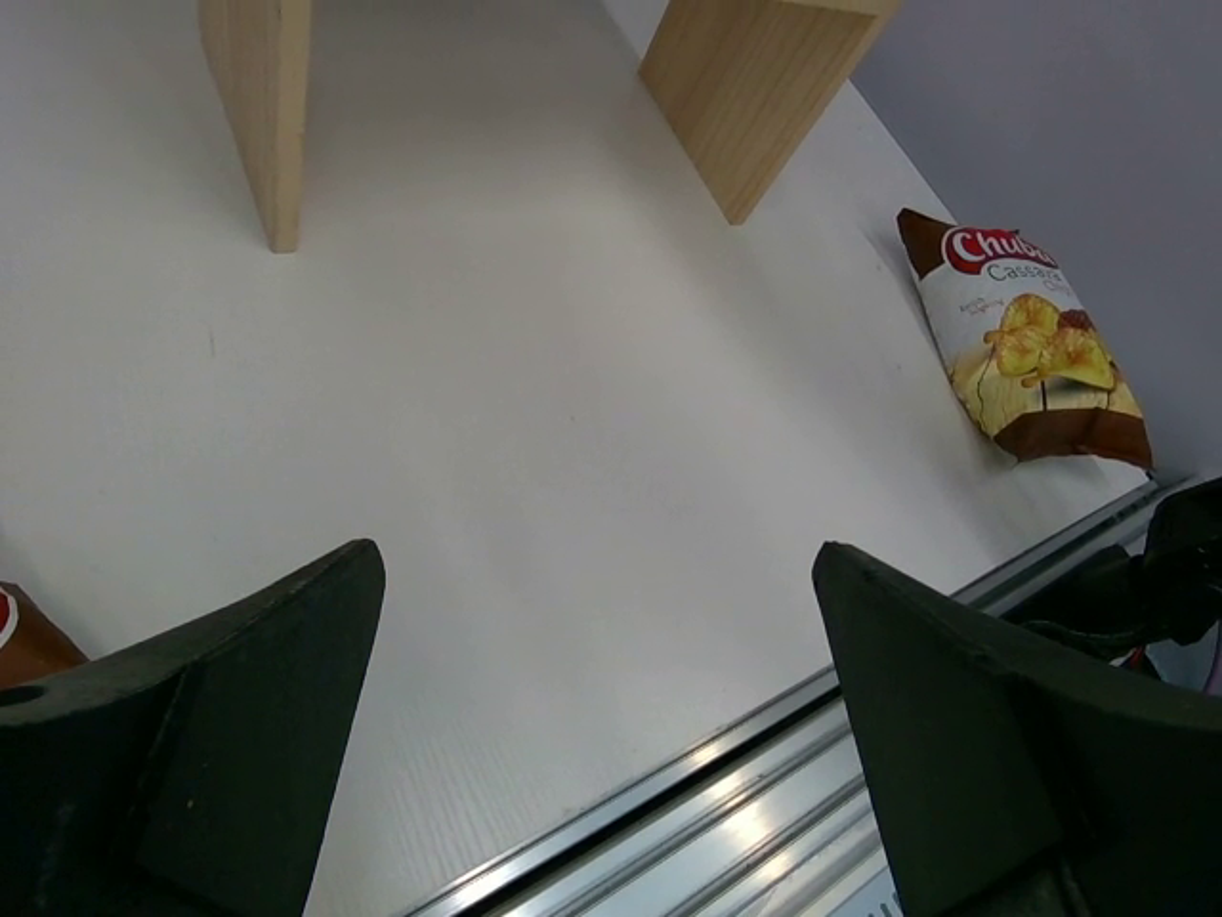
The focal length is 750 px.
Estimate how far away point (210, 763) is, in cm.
8.5
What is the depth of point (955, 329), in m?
0.67
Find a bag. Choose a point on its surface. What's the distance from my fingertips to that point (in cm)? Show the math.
Where the fingertips would meet: pixel (604, 562), depth ≈ 14.9 cm
Bag: pixel (1037, 381), depth ≈ 62.5 cm
Ahead = object depth − fingertip depth = 62.5 − 14.9 = 47.6 cm
Right of the fingertips ≈ 36.1 cm
Down from the fingertips ≈ -9.1 cm
Distance = √(ahead² + right² + down²) = √(47.6² + 36.1² + (-9.1)²) = 60.4 cm
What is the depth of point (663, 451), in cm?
51.3
